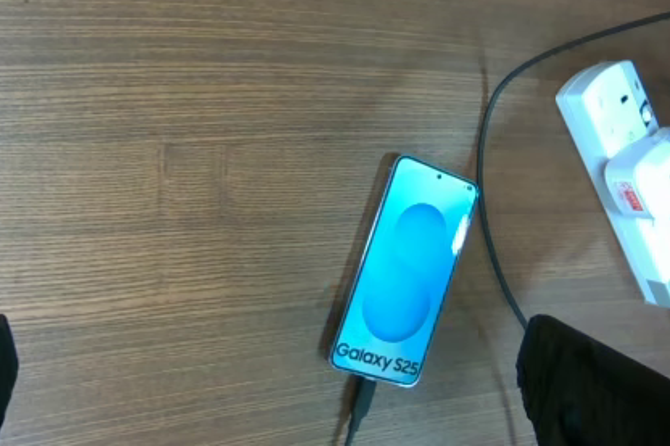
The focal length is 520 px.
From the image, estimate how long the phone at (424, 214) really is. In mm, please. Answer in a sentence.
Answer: From one end to the other, the phone at (424, 214) is roughly 146 millimetres.
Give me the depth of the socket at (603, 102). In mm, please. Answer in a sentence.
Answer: As far as I can tell, the socket at (603, 102) is 375 millimetres from the camera.
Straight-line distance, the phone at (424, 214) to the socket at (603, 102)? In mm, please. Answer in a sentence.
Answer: The distance from the phone at (424, 214) to the socket at (603, 102) is 160 millimetres.
